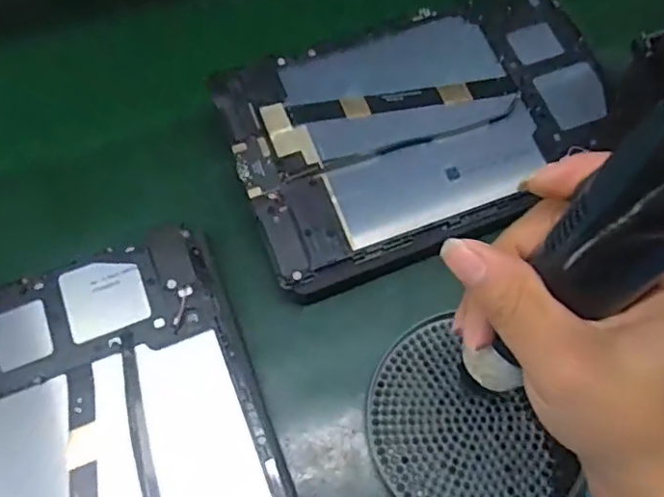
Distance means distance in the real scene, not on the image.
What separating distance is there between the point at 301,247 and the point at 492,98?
0.153 m

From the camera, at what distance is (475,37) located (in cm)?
39.0

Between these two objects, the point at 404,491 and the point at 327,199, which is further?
the point at 327,199

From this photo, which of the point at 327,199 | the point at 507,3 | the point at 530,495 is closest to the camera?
the point at 530,495

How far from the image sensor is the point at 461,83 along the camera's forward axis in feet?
1.239

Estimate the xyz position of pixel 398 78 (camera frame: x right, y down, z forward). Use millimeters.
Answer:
(42, -107, 379)

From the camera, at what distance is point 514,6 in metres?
0.403

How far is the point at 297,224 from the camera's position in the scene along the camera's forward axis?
1.123 ft

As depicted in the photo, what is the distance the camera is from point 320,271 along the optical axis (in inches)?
13.15

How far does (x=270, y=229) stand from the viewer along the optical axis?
13.44 inches

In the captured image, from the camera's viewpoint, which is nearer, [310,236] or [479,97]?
[310,236]

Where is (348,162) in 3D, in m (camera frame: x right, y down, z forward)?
(0.010, -0.051, 0.360)

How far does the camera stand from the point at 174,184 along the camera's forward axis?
37.6 centimetres

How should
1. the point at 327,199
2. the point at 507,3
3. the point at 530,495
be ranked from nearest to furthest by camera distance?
the point at 530,495 < the point at 327,199 < the point at 507,3

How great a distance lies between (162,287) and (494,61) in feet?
0.808

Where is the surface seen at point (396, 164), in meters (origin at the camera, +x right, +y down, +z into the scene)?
(0.039, -0.050, 0.361)

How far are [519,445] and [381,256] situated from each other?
12.3cm

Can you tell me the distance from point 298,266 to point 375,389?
0.079 m

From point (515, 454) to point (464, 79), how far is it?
22.3 centimetres

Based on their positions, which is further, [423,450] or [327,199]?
[327,199]

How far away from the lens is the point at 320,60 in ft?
1.263

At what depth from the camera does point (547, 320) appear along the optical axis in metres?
0.194

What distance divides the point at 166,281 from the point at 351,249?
0.101 m
